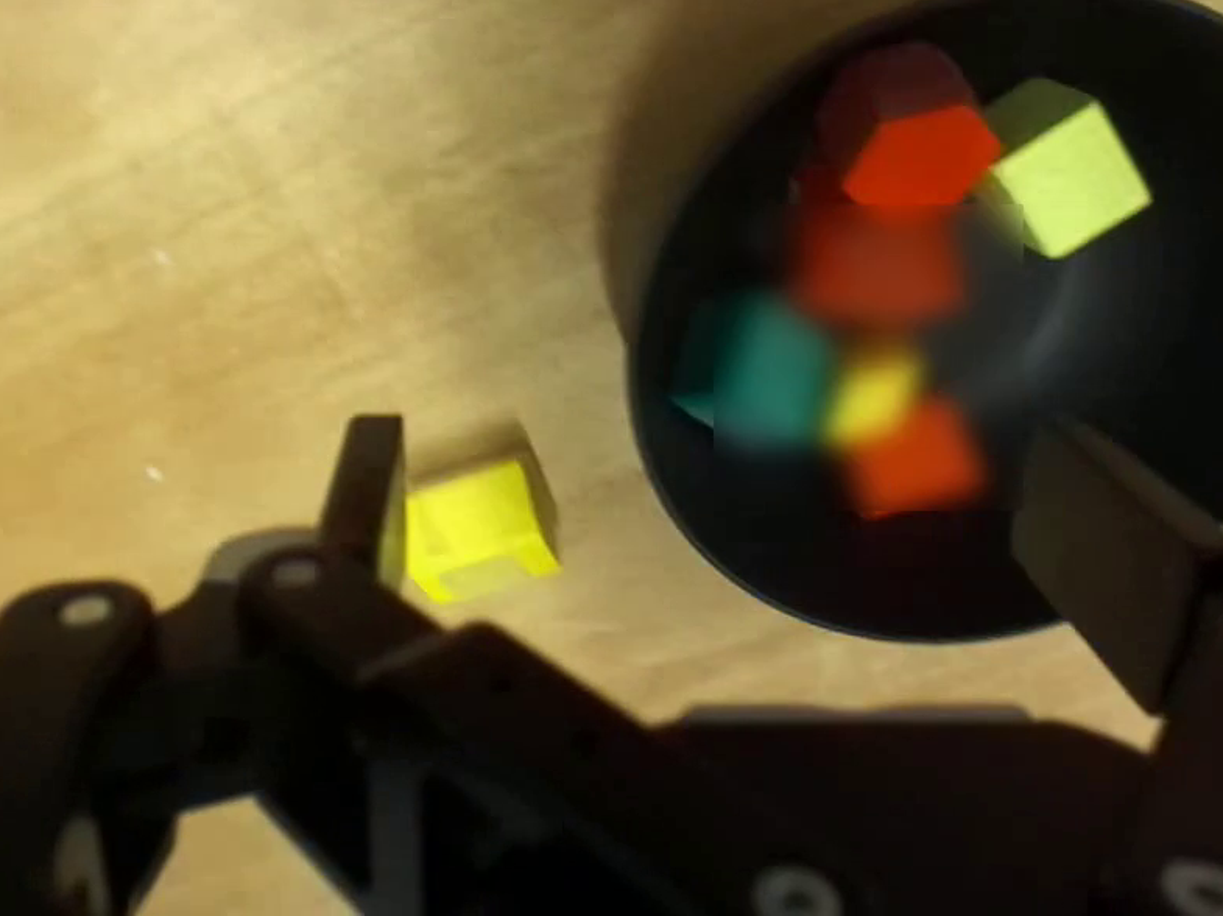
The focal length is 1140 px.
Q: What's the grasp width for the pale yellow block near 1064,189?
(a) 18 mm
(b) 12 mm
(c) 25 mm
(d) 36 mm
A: (d) 36 mm
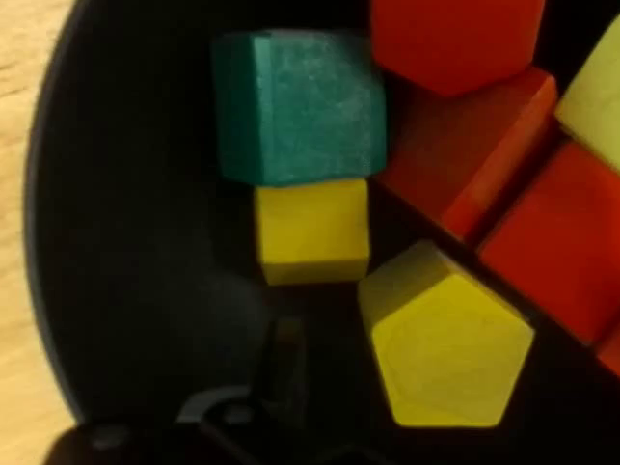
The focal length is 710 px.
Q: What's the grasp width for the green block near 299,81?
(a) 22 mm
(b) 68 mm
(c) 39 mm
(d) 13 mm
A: (c) 39 mm
